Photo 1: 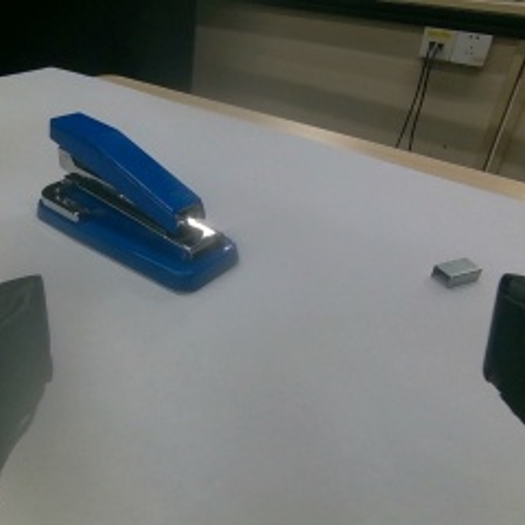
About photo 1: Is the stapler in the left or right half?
left
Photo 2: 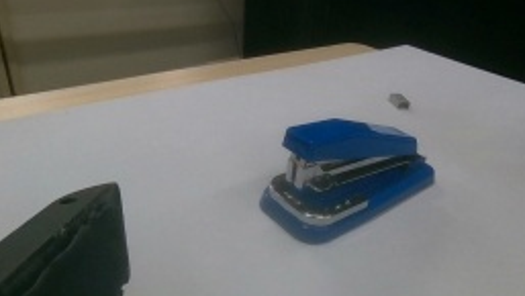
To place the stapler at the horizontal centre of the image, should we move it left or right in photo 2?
left
